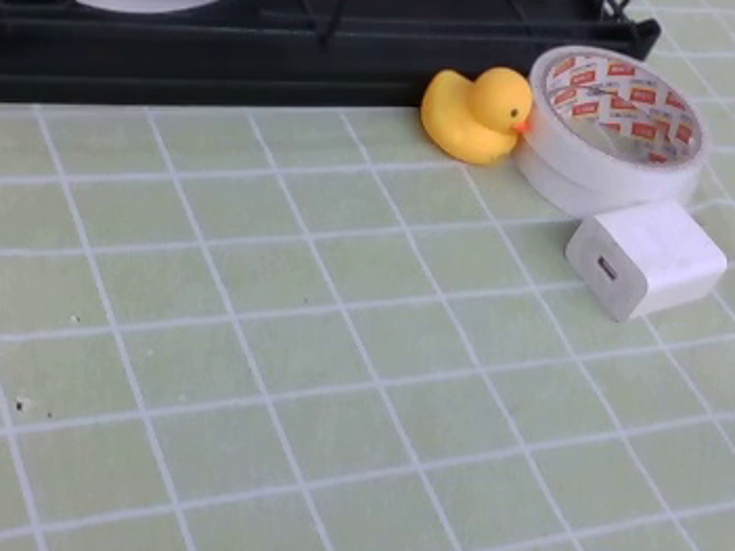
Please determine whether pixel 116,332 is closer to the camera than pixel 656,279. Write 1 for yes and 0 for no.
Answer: 1
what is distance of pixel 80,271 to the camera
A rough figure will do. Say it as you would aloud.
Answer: Forty-eight centimetres.
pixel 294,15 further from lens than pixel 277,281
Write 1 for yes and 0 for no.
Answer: 1
